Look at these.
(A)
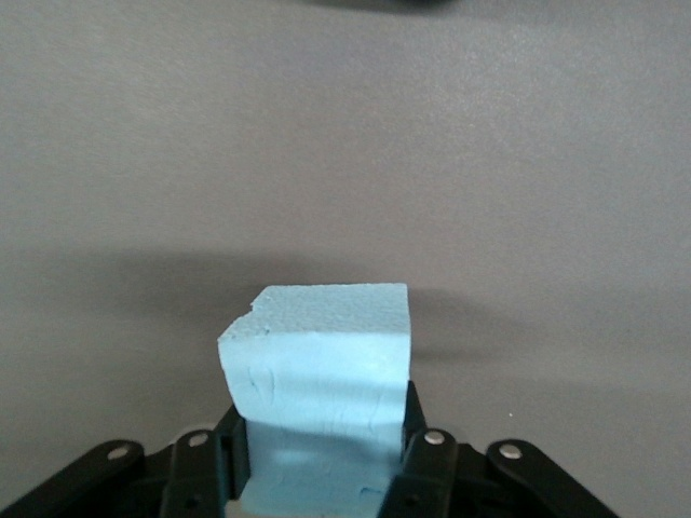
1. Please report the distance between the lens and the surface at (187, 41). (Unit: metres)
approximately 0.190 m
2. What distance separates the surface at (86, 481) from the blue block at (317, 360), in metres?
approximately 0.063 m
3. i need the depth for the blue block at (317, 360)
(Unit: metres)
approximately 0.126 m
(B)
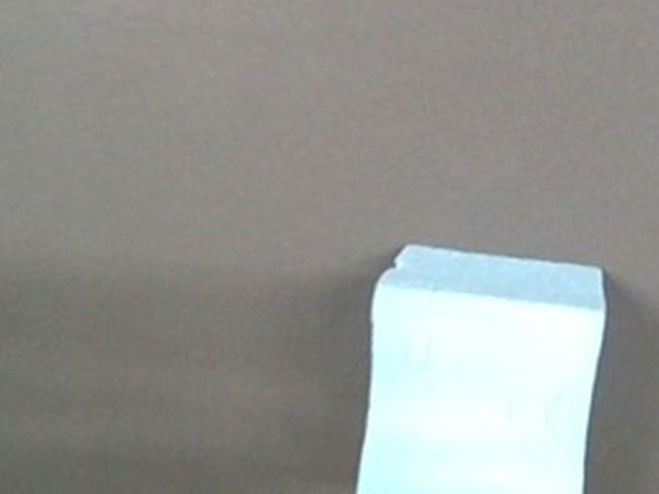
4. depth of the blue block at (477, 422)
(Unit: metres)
approximately 0.241 m
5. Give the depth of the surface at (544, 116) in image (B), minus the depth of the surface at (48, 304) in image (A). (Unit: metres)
0.069 m
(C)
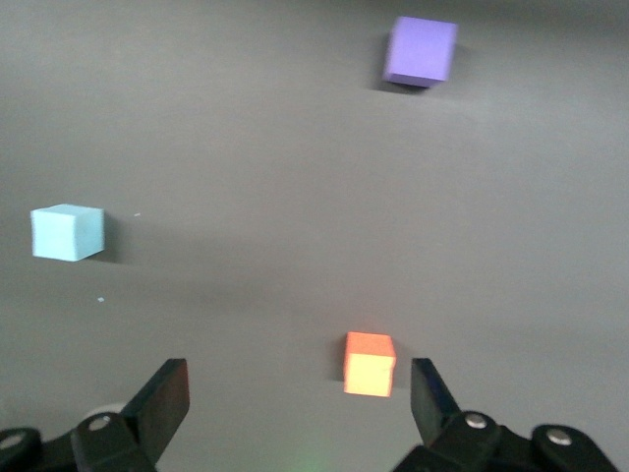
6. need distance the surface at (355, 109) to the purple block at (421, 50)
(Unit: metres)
approximately 0.107 m
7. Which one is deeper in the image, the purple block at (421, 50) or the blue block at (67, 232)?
the blue block
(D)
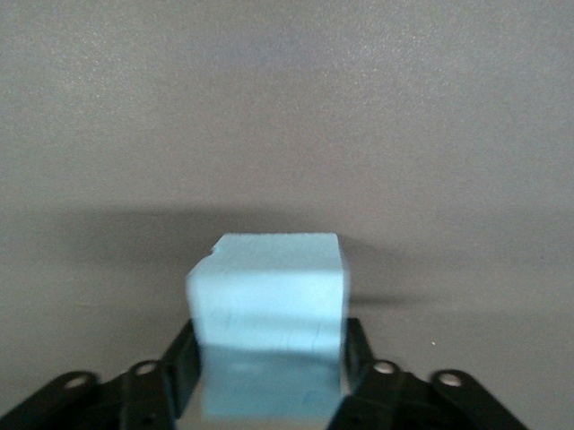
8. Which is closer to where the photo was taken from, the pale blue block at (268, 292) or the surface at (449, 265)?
the pale blue block at (268, 292)
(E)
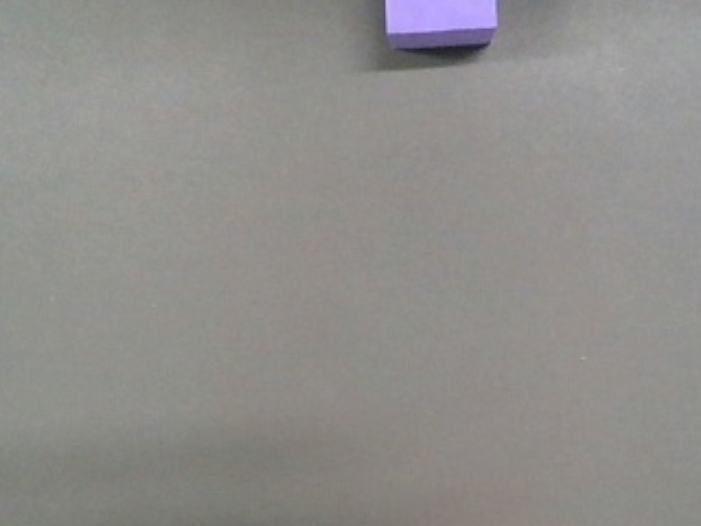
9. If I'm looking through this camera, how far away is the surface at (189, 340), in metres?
approximately 0.571 m
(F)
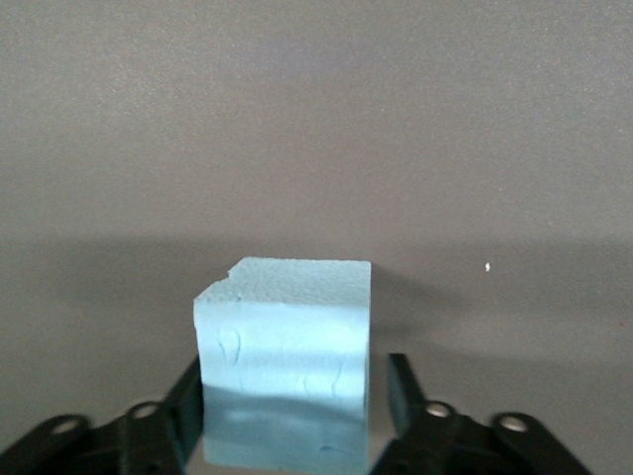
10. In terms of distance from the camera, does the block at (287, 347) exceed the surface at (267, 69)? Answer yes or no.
no
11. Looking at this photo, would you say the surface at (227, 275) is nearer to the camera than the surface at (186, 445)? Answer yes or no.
no
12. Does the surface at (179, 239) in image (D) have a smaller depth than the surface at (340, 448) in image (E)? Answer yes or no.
yes
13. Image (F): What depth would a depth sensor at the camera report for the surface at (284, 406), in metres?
approximately 0.123 m
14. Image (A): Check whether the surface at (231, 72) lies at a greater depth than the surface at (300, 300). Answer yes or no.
yes
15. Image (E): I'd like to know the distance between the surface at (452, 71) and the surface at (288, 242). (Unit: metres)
approximately 0.150 m
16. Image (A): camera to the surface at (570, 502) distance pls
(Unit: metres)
approximately 0.089 m
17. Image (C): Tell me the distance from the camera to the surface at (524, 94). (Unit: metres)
approximately 0.482 m
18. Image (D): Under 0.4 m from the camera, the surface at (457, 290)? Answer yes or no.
yes
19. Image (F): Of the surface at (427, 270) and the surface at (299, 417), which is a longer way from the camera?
the surface at (427, 270)
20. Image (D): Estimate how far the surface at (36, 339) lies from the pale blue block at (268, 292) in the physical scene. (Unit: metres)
approximately 0.162 m
